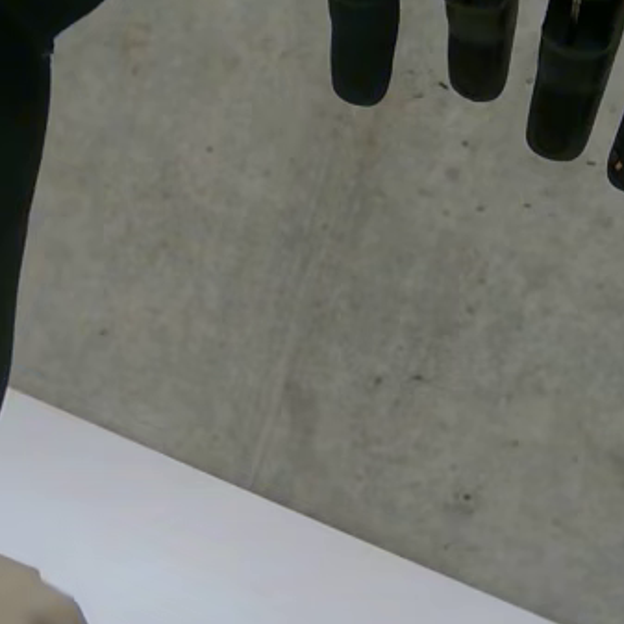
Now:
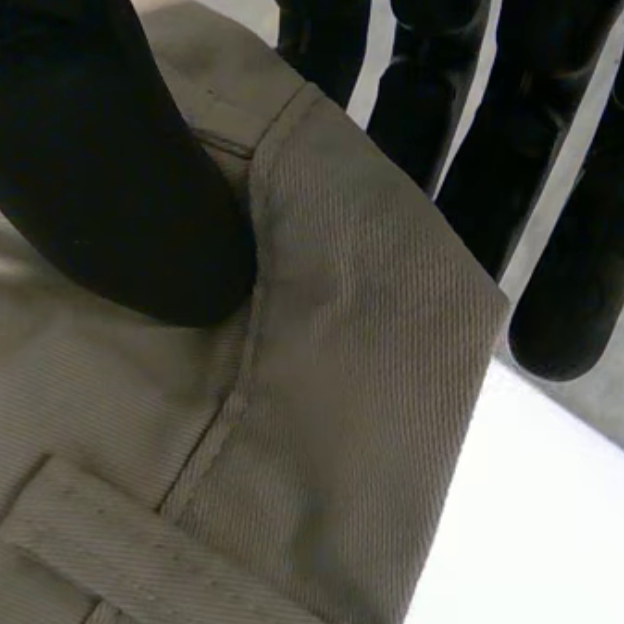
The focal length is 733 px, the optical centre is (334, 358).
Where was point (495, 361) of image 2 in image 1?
[288, 511]
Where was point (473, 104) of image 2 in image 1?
[217, 299]
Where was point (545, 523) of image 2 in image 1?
out of view
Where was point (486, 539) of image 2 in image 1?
out of view
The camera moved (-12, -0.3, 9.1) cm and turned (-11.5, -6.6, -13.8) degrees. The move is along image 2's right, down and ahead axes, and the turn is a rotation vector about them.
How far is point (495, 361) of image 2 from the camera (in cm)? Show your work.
In image 1: (288, 511)
Lens distortion: small
With the camera's turn undone = (288, 511) rotated by (11.5, 6.6, 13.8) degrees = (355, 358)
Disparity in x = 355 - 495 = -140 px
Pixels from centre = 355 - 334 = 21 px
Depth = (focal length * move right - pixels from centre * move ahead) / disparity = (733 * (-12) - 21 * 9.1) / (-140) = (-8796 - 191.1) / (-140) = -8987.1 / (-140) = 64.2 cm
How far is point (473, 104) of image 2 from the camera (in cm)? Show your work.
In image 1: (217, 299)
Lens distortion: small
With the camera's turn undone = (217, 299) rotated by (11.5, 6.6, 13.8) degrees = (335, 132)
Disparity in x = 335 - 473 = -138 px
Pixels from centre = 335 - 334 = 1 px
Depth = (focal length * move right - pixels from centre * move ahead) / disparity = (733 * (-12) - 1 * 9.1) / (-138) = (-8796 - 9.1) / (-138) = -8805.1 / (-138) = 63.8 cm
